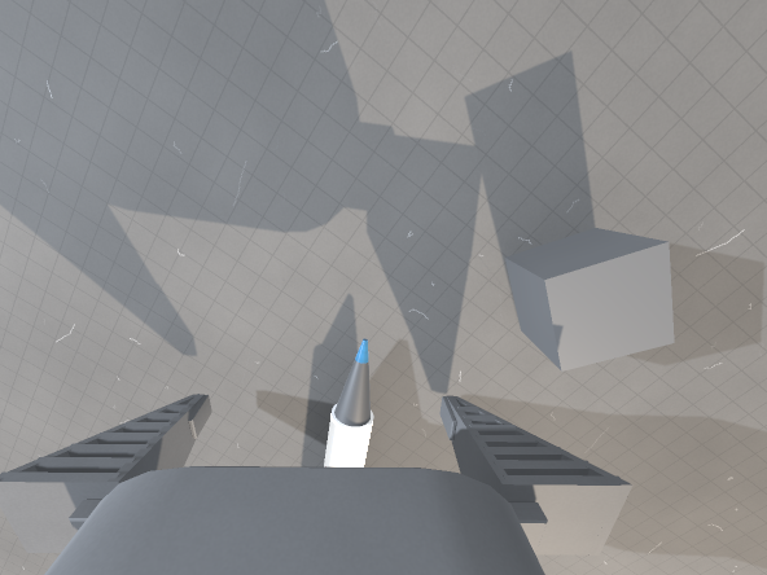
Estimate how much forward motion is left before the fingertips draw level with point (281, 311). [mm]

12 millimeters

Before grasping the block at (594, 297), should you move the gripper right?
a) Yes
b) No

a

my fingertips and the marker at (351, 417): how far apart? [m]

0.014 meters

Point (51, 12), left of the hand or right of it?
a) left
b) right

a

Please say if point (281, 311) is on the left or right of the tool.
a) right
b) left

b

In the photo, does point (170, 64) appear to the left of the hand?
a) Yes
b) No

a

